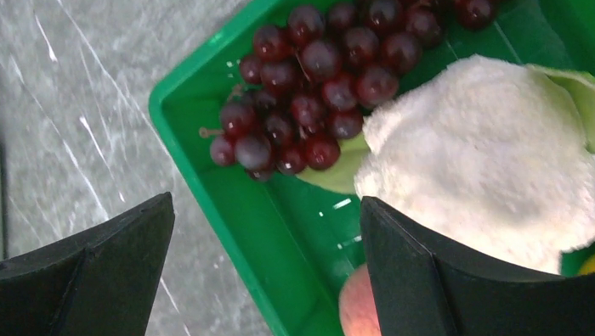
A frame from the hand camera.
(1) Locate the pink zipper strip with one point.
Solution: No pink zipper strip in view, so I can't say.
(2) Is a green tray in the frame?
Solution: yes
